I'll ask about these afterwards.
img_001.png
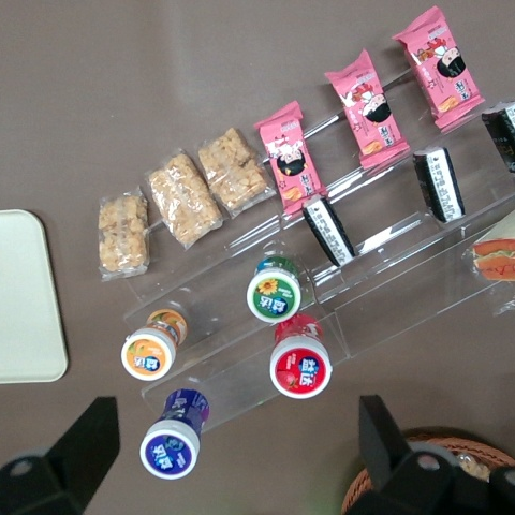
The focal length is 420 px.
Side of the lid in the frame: left.
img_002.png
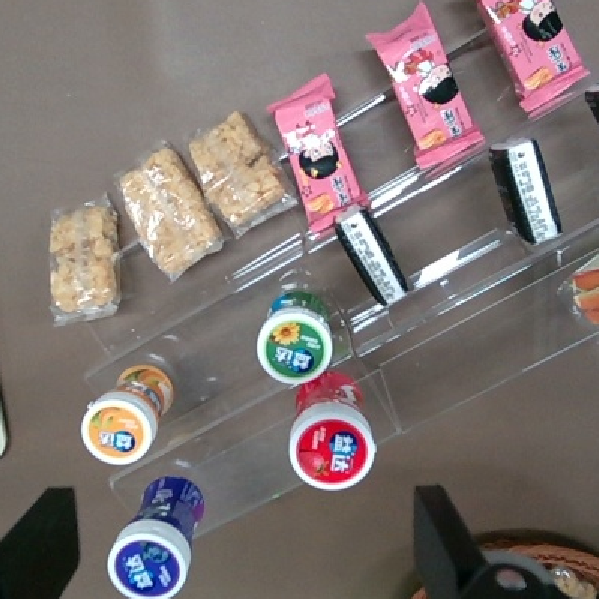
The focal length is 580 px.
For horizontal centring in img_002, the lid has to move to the right.
